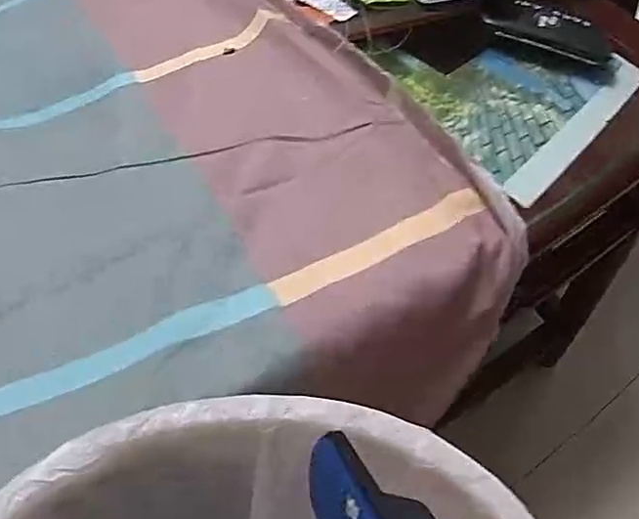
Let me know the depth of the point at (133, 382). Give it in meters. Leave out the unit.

0.258

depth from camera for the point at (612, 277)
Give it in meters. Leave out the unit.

0.624

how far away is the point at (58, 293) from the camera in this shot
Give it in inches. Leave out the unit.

11.3

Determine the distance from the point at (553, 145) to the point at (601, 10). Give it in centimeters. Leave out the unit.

20.8

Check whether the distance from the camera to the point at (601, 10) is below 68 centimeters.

yep

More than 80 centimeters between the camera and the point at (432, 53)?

nope

